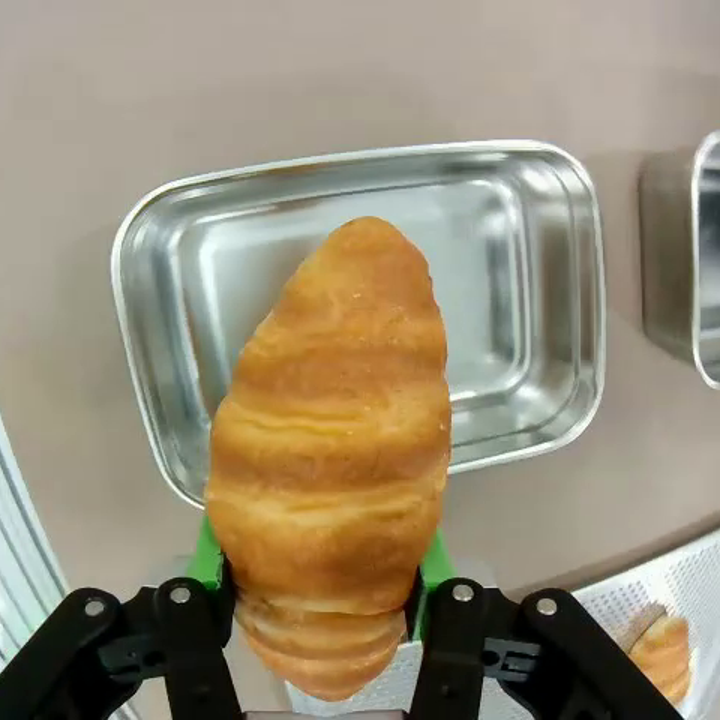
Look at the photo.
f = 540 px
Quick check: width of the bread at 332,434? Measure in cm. Around 5.1 cm, I'd say.
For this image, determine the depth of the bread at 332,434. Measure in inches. About 4.1 in.
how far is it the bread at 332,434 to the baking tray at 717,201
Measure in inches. I'd say 11.6 in.
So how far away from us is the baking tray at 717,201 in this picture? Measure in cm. 24.7 cm, roughly.
